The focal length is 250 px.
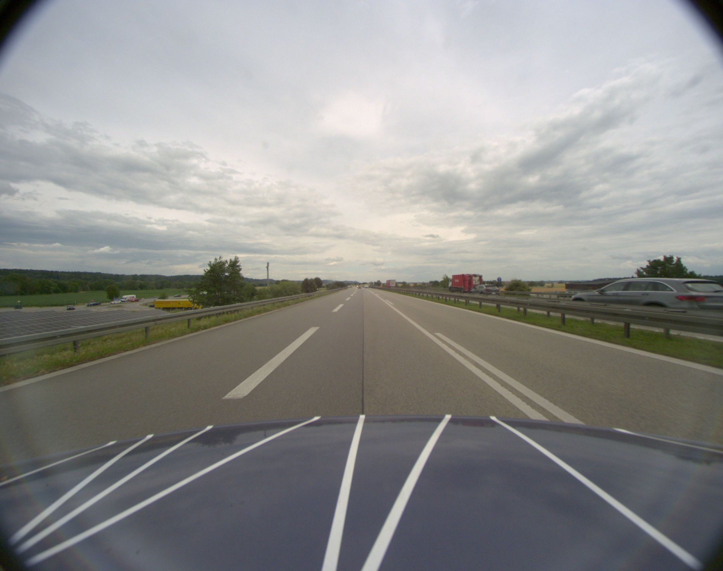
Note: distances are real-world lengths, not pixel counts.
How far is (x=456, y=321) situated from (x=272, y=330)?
24.8ft

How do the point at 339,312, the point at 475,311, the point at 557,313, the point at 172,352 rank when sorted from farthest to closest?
the point at 339,312, the point at 475,311, the point at 557,313, the point at 172,352

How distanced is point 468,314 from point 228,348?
35.9 ft

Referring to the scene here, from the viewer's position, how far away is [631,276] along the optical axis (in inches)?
1791

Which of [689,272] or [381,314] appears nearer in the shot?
[381,314]

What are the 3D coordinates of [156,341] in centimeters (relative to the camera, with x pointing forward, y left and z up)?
(788, 640, -165)

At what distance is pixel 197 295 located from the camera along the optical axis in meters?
23.3

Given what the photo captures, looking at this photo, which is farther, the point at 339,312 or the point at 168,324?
the point at 339,312

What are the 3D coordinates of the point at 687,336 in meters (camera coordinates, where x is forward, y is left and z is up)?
(4.76, -6.09, -0.91)

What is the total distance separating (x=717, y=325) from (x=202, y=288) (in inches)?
1163

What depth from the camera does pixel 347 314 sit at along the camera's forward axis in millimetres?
14349

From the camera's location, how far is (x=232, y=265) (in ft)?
81.6

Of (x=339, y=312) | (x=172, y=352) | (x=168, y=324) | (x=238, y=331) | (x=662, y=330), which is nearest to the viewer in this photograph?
(x=662, y=330)

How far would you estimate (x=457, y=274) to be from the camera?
4706cm

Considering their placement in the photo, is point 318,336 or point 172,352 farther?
point 318,336

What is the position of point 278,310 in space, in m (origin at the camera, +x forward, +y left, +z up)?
(18.23, 6.03, -1.59)

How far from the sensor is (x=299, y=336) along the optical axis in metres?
8.70

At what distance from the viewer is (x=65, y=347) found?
569cm

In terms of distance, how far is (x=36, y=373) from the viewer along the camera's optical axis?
540 cm

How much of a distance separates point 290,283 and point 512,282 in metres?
55.9

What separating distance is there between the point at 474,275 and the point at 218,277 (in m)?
36.0

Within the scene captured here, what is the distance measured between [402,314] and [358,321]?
10.4 feet

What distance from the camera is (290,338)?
8263 mm
